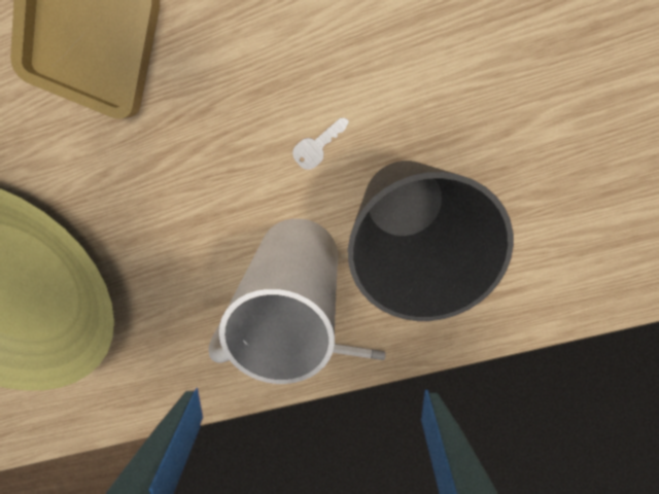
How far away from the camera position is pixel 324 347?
228mm

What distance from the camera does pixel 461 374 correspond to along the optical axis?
816 millimetres

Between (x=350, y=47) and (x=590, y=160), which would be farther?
(x=590, y=160)

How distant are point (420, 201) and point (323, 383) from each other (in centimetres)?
20.2

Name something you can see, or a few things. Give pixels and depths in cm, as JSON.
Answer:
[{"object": "cup", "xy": [428, 242], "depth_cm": 28.4}, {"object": "mug", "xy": [283, 322], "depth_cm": 27.9}, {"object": "plate", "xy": [47, 303], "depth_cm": 34.2}, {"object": "tray", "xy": [85, 50], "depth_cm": 25.9}, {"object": "key", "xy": [316, 146], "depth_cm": 27.9}]

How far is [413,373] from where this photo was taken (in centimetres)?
36.4

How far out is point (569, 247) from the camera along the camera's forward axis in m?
0.306

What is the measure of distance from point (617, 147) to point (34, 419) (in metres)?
0.599

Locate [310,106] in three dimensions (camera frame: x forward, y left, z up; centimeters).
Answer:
(27.1, 1.4, 10.0)

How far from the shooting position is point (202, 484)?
0.782 meters

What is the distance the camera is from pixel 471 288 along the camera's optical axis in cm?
22.5

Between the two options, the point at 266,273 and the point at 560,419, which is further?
the point at 560,419

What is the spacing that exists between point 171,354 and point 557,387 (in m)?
0.694

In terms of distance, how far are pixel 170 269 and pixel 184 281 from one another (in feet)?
0.053

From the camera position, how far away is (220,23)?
25.2 centimetres

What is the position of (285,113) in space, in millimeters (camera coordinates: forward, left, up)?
(273, 31, 96)

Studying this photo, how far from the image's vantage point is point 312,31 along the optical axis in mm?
252

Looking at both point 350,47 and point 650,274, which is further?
point 650,274
